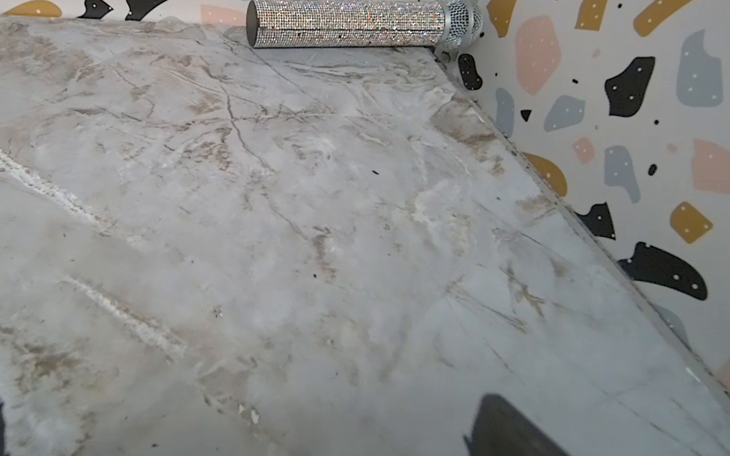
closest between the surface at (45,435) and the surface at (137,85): The surface at (45,435)
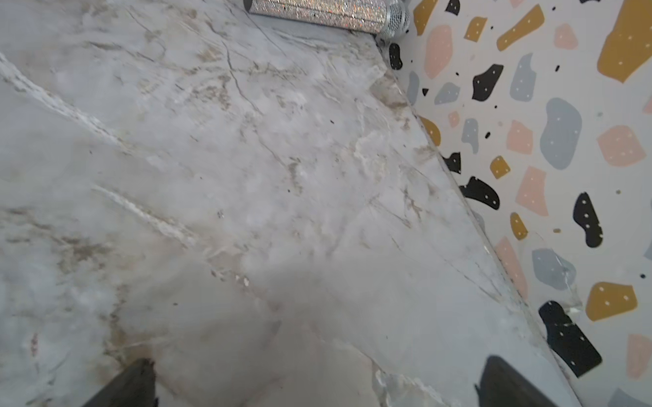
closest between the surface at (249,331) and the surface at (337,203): The surface at (249,331)
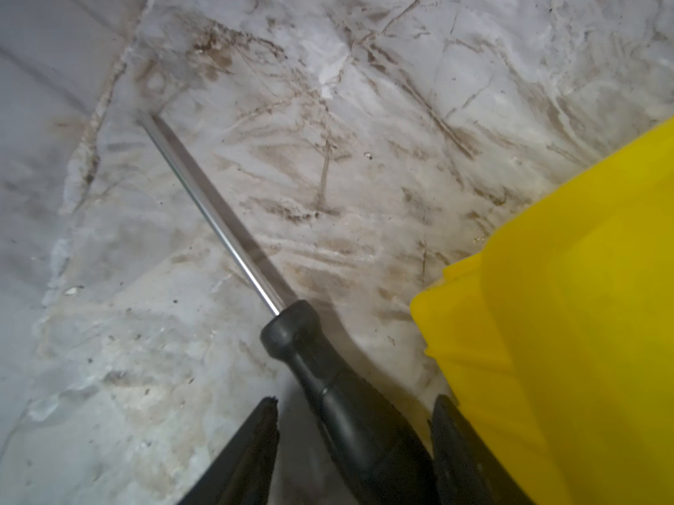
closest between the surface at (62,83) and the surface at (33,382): The surface at (33,382)
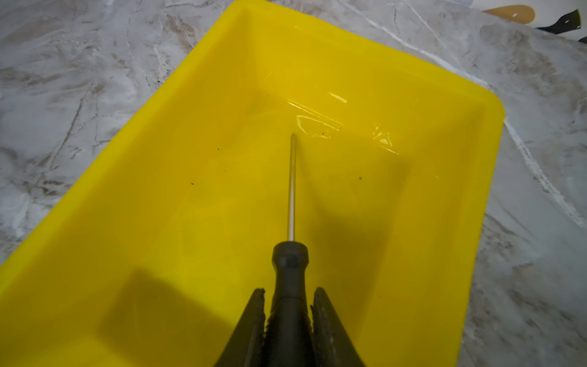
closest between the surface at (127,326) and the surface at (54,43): The surface at (127,326)
